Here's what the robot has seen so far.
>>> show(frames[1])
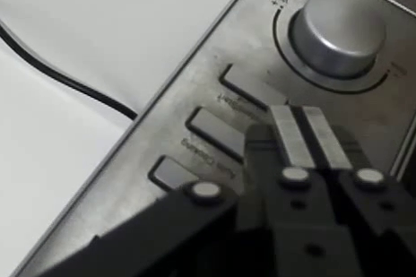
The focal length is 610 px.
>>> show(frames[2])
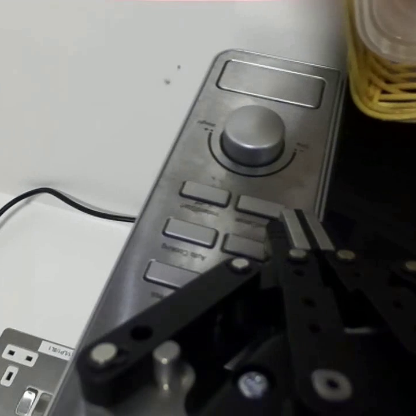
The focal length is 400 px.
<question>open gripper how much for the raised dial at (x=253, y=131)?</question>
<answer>Close to 3.1 cm.</answer>
